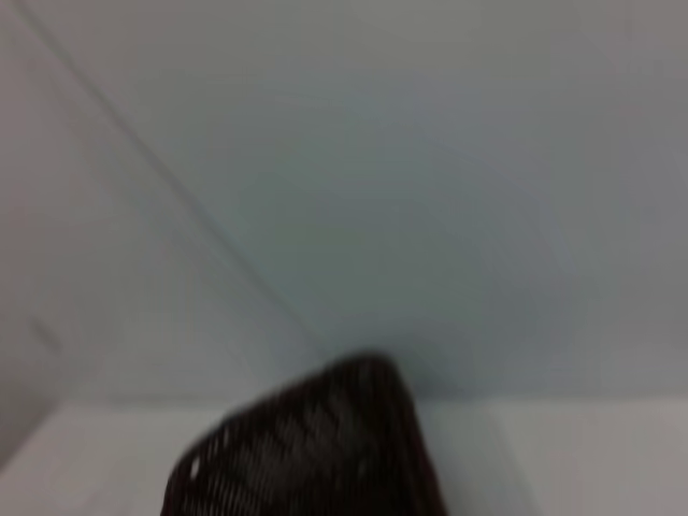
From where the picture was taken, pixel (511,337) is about 20 inches away.
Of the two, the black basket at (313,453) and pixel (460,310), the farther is the black basket at (313,453).
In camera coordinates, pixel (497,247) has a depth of 18 inches.
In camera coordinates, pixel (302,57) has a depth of 15 inches.
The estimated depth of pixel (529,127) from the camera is 15 inches.
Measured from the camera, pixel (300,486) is 23 inches away.
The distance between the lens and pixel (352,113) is 16 inches.
